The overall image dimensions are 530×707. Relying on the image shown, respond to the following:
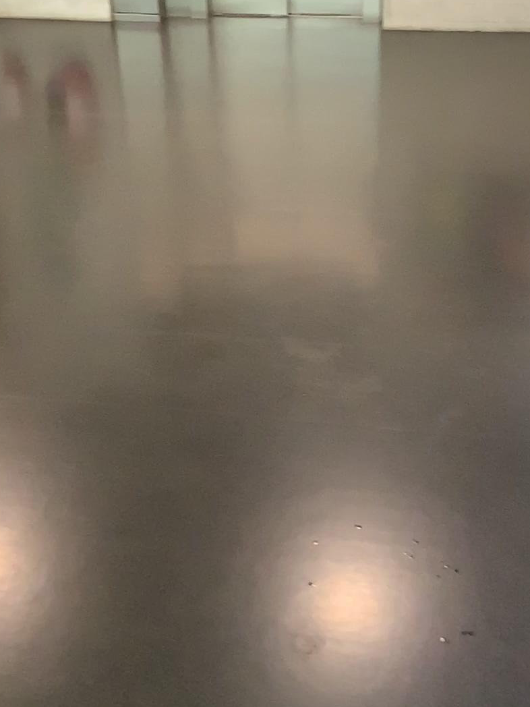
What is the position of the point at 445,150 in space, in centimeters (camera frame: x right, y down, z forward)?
(71, -79, 416)

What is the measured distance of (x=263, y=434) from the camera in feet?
8.64

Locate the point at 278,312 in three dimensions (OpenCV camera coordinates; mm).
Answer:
(39, -119, 3126)

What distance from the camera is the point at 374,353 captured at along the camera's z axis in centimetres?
292

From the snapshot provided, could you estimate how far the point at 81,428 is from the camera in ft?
8.77

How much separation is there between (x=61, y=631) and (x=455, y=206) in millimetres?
2171

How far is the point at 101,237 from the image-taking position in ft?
11.8

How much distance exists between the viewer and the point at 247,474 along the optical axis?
2501mm

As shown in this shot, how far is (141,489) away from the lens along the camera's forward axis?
2.47m

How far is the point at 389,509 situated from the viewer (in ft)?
7.78

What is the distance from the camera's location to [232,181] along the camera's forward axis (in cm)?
397

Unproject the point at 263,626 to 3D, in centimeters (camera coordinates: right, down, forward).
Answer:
(0, 51, 210)

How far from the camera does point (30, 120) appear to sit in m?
4.62
